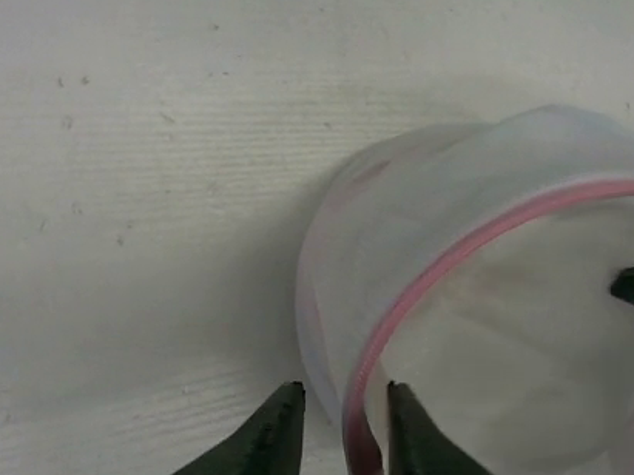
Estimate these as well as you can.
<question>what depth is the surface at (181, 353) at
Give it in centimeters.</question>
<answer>The camera is 24.0 cm from the surface at (181, 353).</answer>
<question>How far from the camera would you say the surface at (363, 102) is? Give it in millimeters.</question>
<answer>About 265 mm.</answer>
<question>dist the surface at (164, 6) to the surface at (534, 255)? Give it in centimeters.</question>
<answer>roughly 16.5 cm</answer>
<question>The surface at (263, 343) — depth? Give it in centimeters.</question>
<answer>25.0 cm, roughly.</answer>
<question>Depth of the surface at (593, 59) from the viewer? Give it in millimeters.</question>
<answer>Somewhere near 306 mm.</answer>
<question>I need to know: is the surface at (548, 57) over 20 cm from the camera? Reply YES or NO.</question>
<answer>YES</answer>
